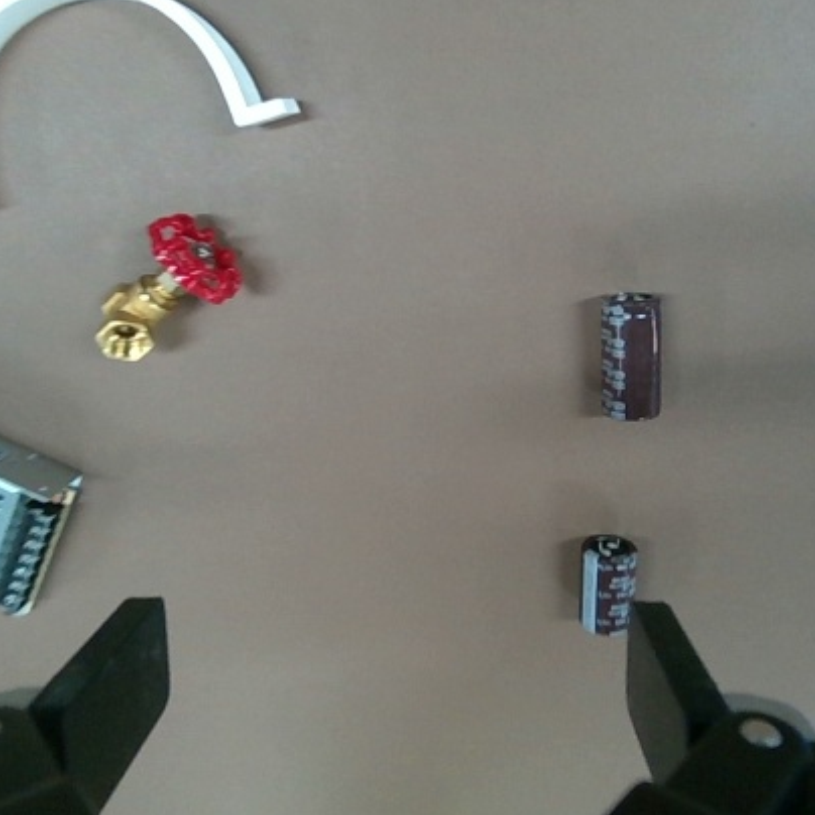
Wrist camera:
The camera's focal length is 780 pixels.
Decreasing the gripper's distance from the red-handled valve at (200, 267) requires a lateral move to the left.
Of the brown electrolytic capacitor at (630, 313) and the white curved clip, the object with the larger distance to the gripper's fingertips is the white curved clip.
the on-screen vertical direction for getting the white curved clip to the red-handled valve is down
